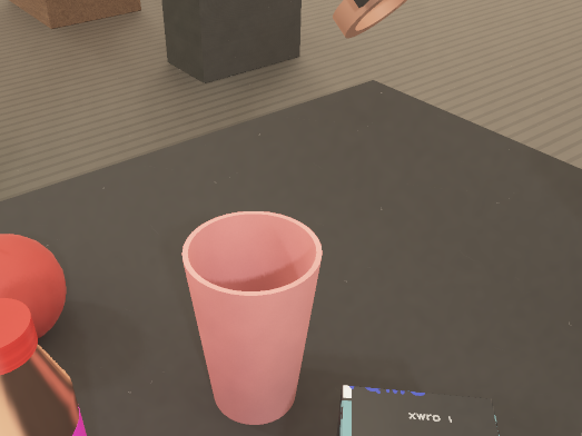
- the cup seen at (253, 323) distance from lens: 12.4 in
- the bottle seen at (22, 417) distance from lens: 9.4 in
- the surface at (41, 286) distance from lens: 15.5 in
